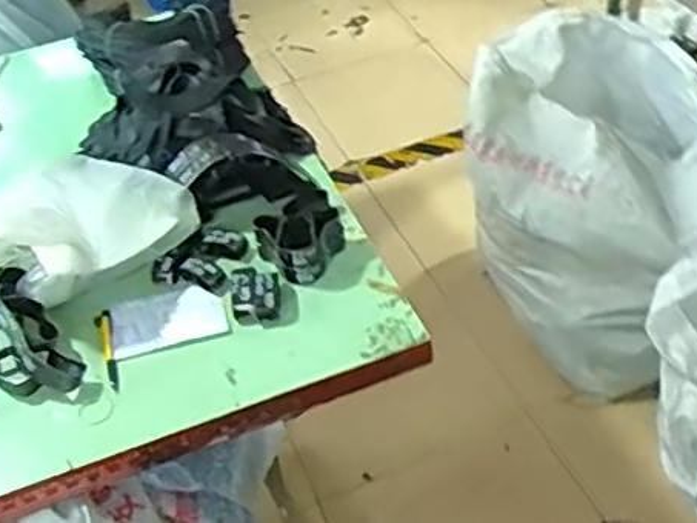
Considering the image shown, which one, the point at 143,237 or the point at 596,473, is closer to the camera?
the point at 143,237

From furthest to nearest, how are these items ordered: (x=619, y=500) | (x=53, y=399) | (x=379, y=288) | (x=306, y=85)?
(x=306, y=85) → (x=619, y=500) → (x=379, y=288) → (x=53, y=399)

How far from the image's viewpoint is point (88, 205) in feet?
3.671

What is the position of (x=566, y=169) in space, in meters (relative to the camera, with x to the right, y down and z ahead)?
(0.454, -0.190, 1.802)

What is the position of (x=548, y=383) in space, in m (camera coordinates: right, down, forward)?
(0.441, 0.269, 1.911)

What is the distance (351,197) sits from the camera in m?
2.399

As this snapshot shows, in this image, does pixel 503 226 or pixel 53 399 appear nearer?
pixel 53 399

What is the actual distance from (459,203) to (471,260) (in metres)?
0.197

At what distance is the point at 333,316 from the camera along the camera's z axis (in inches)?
45.04

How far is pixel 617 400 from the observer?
188.2 centimetres

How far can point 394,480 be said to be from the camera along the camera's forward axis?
1789 mm

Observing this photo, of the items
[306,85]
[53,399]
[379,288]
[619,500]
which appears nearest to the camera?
[53,399]

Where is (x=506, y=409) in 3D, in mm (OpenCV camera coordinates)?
(343, 321, 1875)

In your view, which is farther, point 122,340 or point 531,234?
point 531,234

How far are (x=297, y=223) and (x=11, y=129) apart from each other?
57.8 cm

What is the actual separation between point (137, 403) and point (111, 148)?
1.530ft

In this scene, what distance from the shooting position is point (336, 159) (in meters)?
2.880

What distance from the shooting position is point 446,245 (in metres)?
2.276

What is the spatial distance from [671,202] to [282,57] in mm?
1526

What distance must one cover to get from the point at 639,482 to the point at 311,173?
0.925m

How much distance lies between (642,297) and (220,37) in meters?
0.970

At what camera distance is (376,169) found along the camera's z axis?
8.095 ft

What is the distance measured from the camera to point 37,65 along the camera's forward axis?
157.9cm
